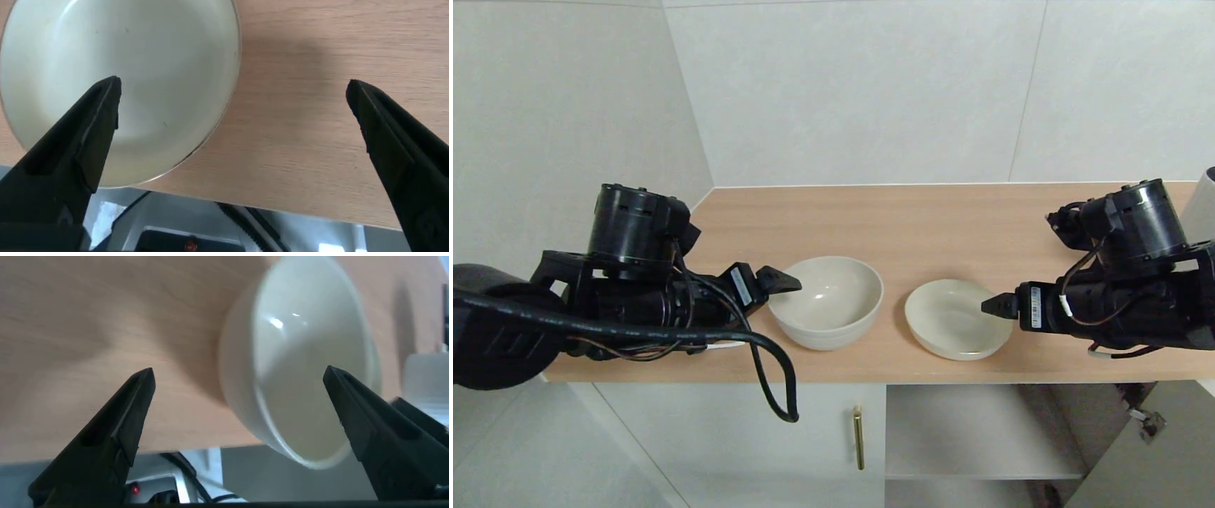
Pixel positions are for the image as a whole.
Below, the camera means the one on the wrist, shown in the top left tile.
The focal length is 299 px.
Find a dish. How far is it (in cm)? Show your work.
Location: (120, 68)
Opposite edges: (16, 2), (225, 105)
Size in the image = √((225 − 16)² + (105 − 2)²) = 233 px
True size ≈ 14.0 cm
Distance from the camera = focal length × true size / size in the image = 299 × 14.0 / 233 = 18.0 cm
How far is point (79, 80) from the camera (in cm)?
18.6
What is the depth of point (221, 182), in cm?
15.7
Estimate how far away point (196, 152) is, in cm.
16.3
